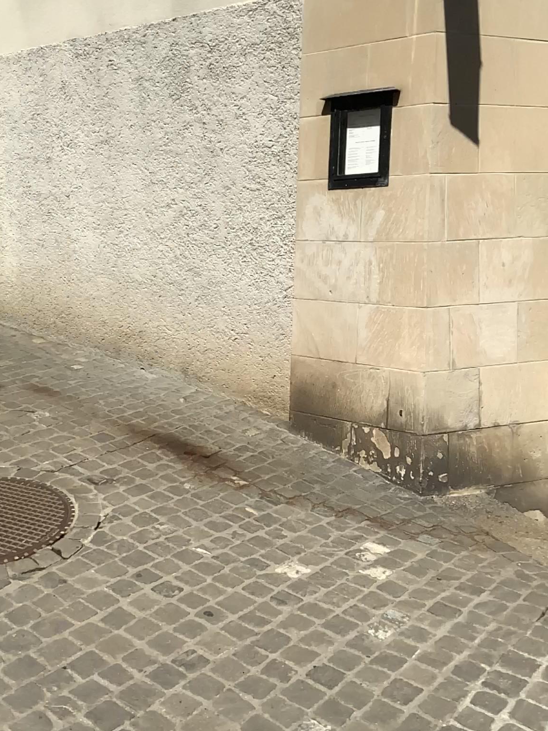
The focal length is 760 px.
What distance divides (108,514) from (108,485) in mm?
275

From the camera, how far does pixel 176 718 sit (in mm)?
1973

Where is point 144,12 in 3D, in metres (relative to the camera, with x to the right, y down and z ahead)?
(-0.76, -2.05, 4.46)

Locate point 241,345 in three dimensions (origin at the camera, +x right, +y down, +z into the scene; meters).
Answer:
(-0.19, -0.11, 4.42)

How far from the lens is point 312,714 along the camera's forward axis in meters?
2.01

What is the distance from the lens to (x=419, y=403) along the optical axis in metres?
3.66

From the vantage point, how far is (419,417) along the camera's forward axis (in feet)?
12.1

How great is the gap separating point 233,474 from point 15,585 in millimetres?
1258

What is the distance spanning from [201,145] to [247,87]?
0.44 meters

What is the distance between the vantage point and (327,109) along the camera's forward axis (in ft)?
12.3

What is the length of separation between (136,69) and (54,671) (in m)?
3.56

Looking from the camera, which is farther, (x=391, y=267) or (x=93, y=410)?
(x=93, y=410)

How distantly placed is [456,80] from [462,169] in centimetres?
39

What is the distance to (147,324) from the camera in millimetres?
4815

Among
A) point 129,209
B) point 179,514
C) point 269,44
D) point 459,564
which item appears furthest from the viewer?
point 129,209

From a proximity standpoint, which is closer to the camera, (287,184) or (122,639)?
(122,639)

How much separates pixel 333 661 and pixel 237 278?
2.53 m

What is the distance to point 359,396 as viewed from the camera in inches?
151

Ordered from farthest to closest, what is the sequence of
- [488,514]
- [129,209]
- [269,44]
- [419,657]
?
[129,209], [269,44], [488,514], [419,657]

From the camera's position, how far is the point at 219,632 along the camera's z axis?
2.35 m

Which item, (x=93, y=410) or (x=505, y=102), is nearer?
(x=505, y=102)

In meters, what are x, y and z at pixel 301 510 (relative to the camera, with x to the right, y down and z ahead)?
(0.12, 0.63, 3.30)

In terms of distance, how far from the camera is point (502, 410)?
3.77 m
